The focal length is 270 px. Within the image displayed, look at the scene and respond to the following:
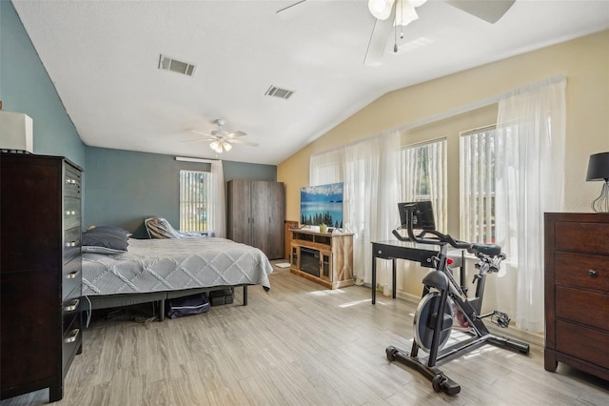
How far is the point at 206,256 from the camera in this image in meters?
3.06

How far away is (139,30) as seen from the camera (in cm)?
248

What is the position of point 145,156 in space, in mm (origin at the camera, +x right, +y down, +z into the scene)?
(-3331, -965, 5621)

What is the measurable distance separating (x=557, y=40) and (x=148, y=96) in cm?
449

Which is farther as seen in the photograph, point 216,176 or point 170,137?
point 216,176

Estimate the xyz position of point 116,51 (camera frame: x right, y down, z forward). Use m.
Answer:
(-1.92, -1.54, 2.75)

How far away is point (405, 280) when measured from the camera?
145 inches

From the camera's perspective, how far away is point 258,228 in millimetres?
6324

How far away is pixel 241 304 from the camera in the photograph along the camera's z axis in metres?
3.41

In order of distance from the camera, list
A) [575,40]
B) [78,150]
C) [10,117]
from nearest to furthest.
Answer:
[10,117], [575,40], [78,150]

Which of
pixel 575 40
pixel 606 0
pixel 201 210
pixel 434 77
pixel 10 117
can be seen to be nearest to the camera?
pixel 10 117

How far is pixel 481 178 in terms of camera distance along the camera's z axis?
293cm

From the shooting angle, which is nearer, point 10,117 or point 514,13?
point 10,117

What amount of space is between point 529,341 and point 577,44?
2.61 m

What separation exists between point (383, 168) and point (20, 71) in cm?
396

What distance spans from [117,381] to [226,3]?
2.95 m

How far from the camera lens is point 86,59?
9.29 ft

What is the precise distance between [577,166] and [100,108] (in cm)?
555

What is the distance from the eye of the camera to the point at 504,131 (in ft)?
8.74

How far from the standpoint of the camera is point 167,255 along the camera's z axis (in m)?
2.98

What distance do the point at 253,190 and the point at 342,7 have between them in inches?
180

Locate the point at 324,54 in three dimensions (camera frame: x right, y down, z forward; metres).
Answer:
(0.21, -1.60, 2.91)

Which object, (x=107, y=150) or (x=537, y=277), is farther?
(x=107, y=150)
